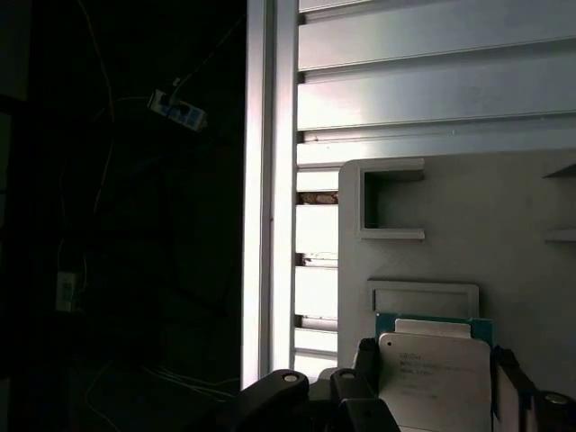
lens-to-cpu near x=433, y=387 distance ... 13.3 cm
lens-to-pixel x=332, y=19 distance ... 22.8 cm
lens-to-ribbed metal table near x=433, y=90 distance ... 19.4 cm
